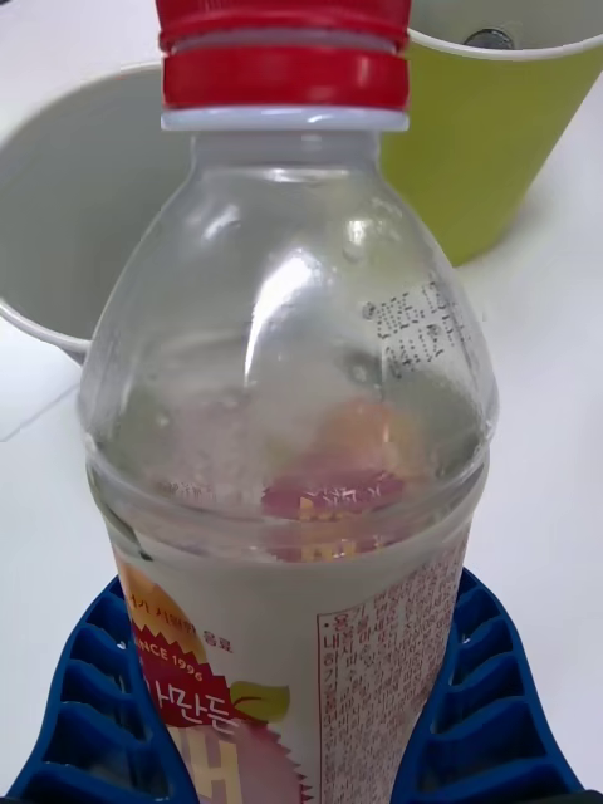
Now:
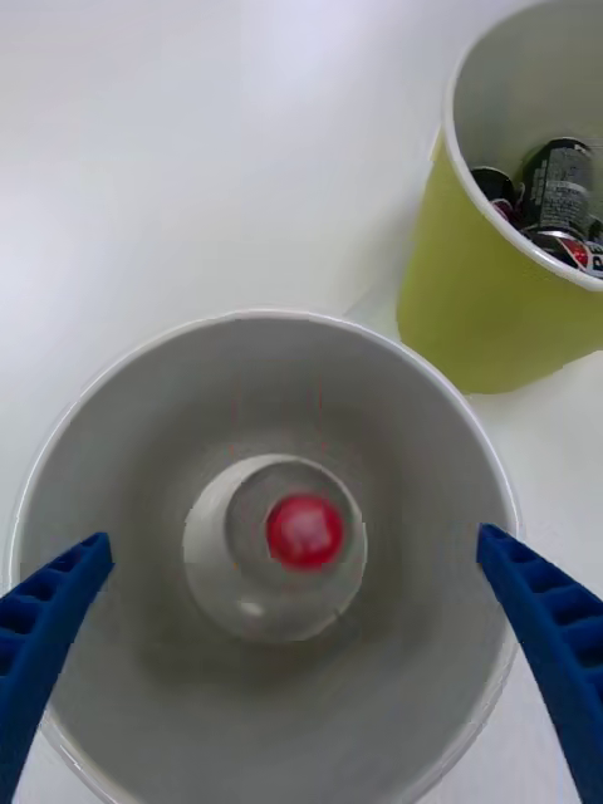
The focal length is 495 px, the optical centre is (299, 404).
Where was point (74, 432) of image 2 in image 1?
[45, 127]
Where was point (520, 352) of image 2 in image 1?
[434, 177]
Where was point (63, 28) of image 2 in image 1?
[122, 3]
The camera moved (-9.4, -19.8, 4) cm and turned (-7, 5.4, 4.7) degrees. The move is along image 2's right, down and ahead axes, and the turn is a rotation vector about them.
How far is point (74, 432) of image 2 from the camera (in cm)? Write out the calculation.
Same point in image 1: (45, 127)
Lens distortion: small
Corrected for the turn = (45, 127) rotated by (7, -5.4, -4.7) degrees = (-70, 49)
Shift in y = 49 - 432 = -383 px
Pixels from centre = 49 - 404 = -355 px
Depth = (focal length * move down - pixels from centre * move ahead) / shift = (495 * (-19.8) - (-355) * 4) / (-383) = (-9801 - (-1420)) / (-383) = -8381 / (-383) = 21.9 cm
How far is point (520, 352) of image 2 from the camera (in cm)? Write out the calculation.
Same point in image 1: (434, 177)
Lens distortion: small
Corrected for the turn = (434, 177) rotated by (7, -5.4, -4.7) degrees = (370, 95)
Shift in y = 95 - 352 = -257 px
Pixels from centre = 95 - 404 = -309 px
Depth = (focal length * move down - pixels from centre * move ahead) / shift = (495 * (-19.8) - (-309) * 4) / (-257) = (-9801 - (-1236)) / (-257) = -8565 / (-257) = 33.3 cm
